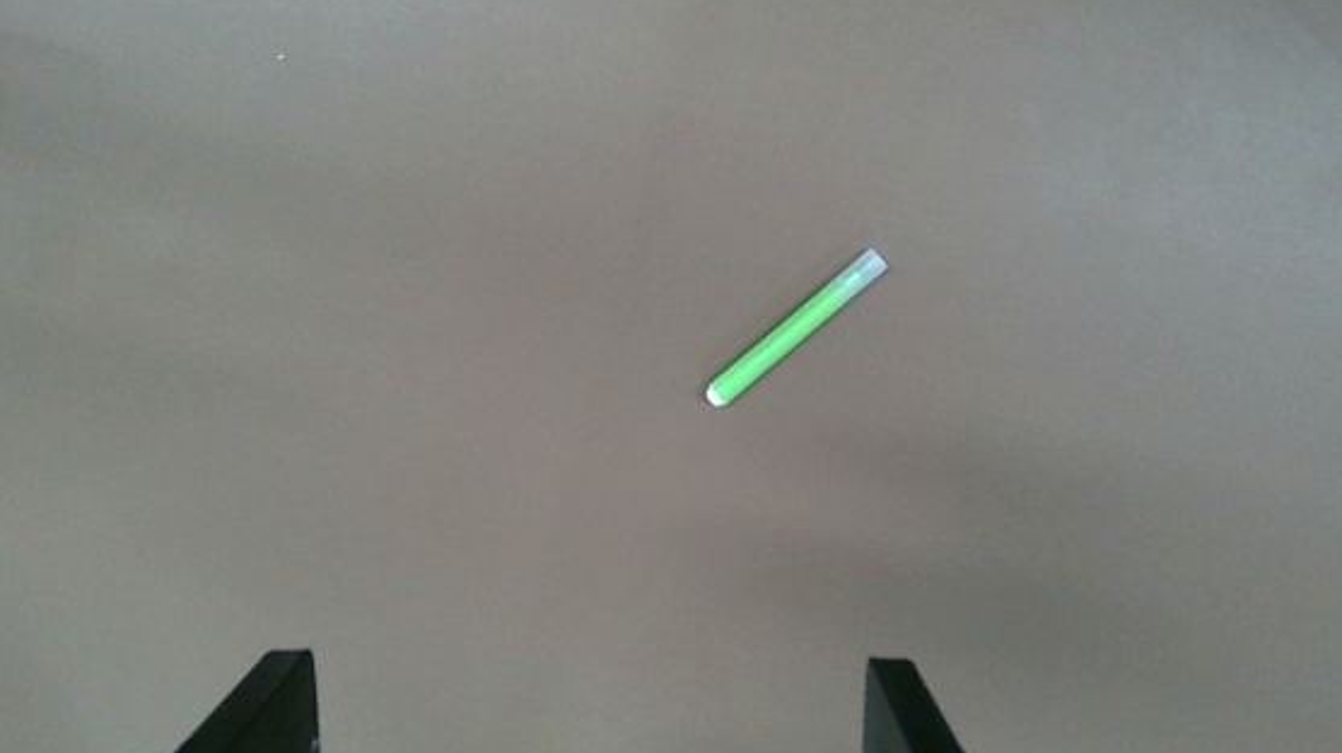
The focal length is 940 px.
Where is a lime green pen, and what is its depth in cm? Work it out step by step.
Position in the image: (858, 276)
Edge pixels: (710, 401), (880, 255)
Size in the image = √((880 - 710)² + (401 - 255)²) = 224 px
Actual size ≈ 13.4 cm
Depth = focal length · actual size / size in the image = 940 · 13.4 / 224 = 56.2 cm
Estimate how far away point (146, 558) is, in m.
0.608
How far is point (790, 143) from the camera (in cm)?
54.6
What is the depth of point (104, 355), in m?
0.581
